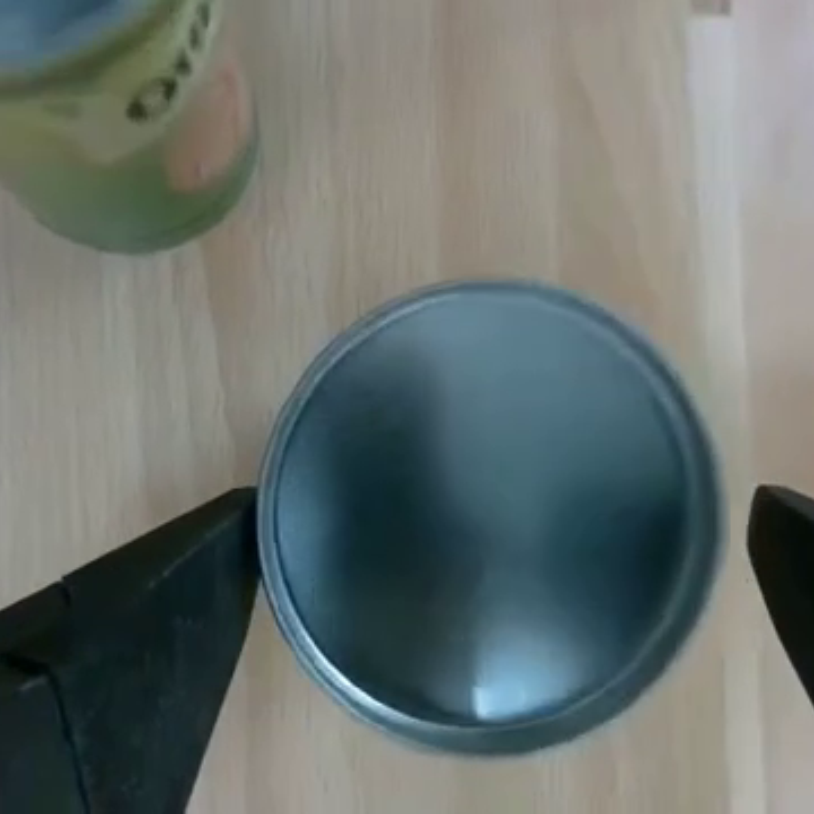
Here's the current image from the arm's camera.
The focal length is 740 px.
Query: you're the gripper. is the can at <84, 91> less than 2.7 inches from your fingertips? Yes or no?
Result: no
